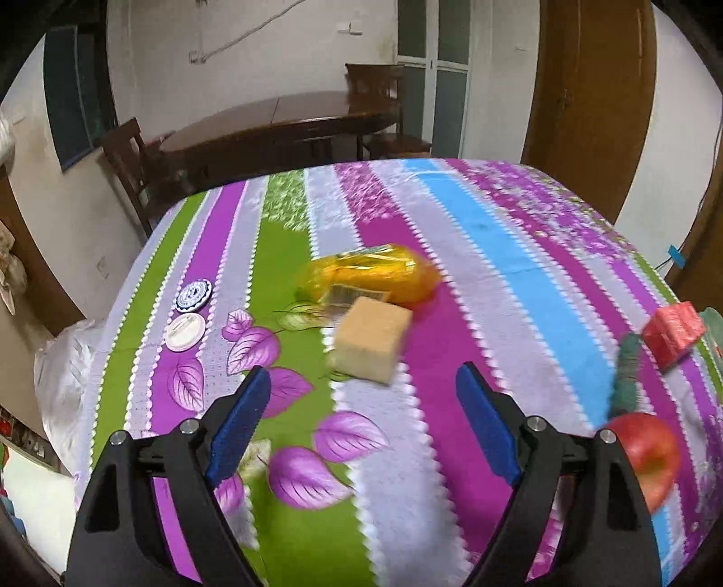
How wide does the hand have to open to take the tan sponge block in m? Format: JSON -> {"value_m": 0.041}
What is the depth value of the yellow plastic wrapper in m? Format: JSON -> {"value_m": 0.197}
